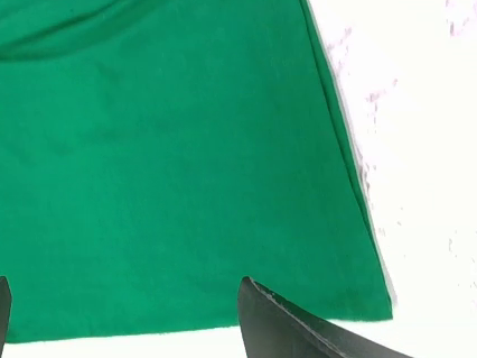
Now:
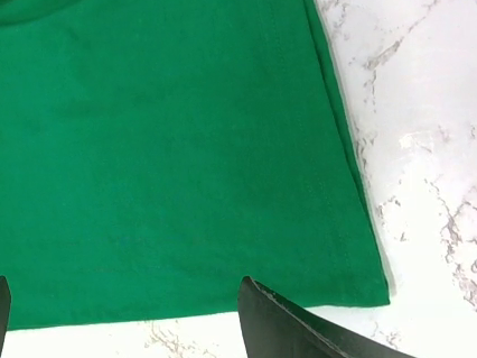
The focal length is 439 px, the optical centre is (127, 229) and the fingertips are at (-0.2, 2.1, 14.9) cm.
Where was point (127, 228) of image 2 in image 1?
[145, 245]
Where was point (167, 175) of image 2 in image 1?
[184, 196]
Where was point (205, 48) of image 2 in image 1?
[221, 82]
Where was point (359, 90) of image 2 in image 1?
[362, 120]
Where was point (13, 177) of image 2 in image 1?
[40, 197]
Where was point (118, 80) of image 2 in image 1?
[141, 109]
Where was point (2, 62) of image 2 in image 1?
[35, 91]
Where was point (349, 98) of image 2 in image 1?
[353, 127]
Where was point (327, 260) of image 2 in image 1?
[333, 276]
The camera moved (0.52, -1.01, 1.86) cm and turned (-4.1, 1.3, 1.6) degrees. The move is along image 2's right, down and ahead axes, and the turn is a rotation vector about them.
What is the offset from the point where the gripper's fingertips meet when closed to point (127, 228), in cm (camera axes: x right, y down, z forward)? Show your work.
Same point in image 1: (145, 245)
Lens distortion: small
Without the rotation = (145, 245) rotated by (4.1, -1.3, -1.6) degrees = (135, 213)
Parallax in y = 213 - 228 = -15 px
Pixels from centre = 213 - 229 = -16 px
Depth = (focal length × move down - pixels from centre × move ahead) / parallax = (439 × (-1.01) - (-16) × 1.86) / (-15) = (-443.39 - (-29.76)) / (-15) = -413.63 / (-15) = 27.6 cm
Right of the camera = (x - centre x) × depth / focal length = (127 - 127) × 27.6 / 439 = 0.0 cm
Down from the camera = (y - centre y) × depth / focal length = (228 - 229) × 27.6 / 439 = -0.1 cm
From the fingertips = (right, down, depth) - fingertips = (0.0, -0.1, 27.6) - (-0.2, 2.1, 14.9) = (0.2, -2.2, 12.7) cm
Would closing now pinch that exact spot? no
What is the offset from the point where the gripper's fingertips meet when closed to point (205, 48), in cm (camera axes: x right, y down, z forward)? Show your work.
Same point in image 1: (221, 82)
Lens distortion: small
Without the rotation = (221, 82) rotated by (4.1, -1.3, -1.6) degrees = (208, 44)
Parallax in y = 44 - 48 = -4 px, too small to triangulate
Estimated depth ≈ 22.4 cm
Right of the camera = (x - centre x) × depth / focal length = (205 - 127) × 22.4 / 439 = 4.0 cm
Down from the camera = (y - centre y) × depth / focal length = (48 - 229) × 22.4 / 439 = -9.2 cm
From the fingertips = (right, down, depth) - fingertips = (4.0, -9.2, 22.4) - (-0.2, 2.1, 14.9) = (4.2, -11.3, 7.5) cm
Would closing now pinch that exact spot? no
